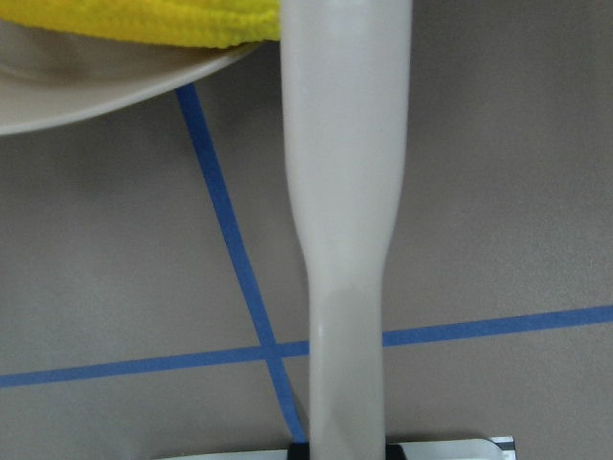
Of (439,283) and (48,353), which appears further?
(48,353)

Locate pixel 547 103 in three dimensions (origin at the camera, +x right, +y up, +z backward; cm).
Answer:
(10.3, 5.4, -18.9)

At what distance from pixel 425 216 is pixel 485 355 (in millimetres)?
90

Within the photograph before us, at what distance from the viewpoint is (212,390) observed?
0.285m

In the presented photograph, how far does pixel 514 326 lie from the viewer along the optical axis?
0.770ft

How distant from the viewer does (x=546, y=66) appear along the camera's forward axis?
184 mm

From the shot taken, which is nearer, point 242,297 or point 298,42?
point 298,42

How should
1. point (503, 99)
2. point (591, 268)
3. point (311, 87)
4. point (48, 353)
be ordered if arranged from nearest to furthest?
point (311, 87) < point (503, 99) < point (591, 268) < point (48, 353)

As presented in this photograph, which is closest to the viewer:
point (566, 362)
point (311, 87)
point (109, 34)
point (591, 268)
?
point (311, 87)

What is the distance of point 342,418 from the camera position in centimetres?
12.4

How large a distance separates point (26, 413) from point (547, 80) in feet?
1.277

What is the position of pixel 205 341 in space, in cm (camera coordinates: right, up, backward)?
(-6.2, -6.9, -27.0)

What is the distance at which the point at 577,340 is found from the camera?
9.16 inches

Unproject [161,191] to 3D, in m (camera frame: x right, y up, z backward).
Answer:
(-0.077, 0.020, -0.234)

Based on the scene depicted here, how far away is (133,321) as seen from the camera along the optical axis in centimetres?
27.2

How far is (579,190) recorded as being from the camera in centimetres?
20.2

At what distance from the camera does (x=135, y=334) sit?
10.88 inches

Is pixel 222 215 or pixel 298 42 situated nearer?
pixel 298 42

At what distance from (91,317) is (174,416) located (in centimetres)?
8.8

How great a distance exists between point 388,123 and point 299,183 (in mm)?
28

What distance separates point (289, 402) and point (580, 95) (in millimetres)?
228

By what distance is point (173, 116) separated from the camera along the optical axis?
216mm

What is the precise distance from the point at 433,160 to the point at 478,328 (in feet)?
0.318
